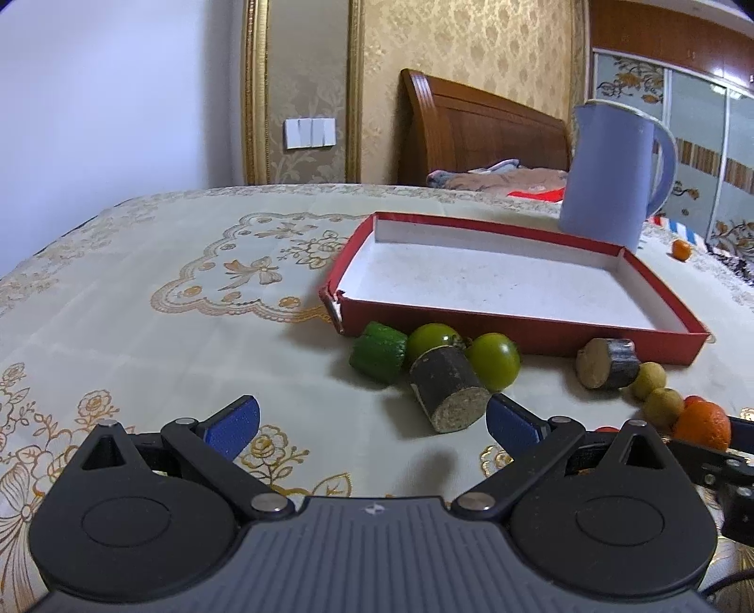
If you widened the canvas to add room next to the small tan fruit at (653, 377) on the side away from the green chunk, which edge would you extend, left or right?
right
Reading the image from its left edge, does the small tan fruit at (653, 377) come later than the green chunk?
yes
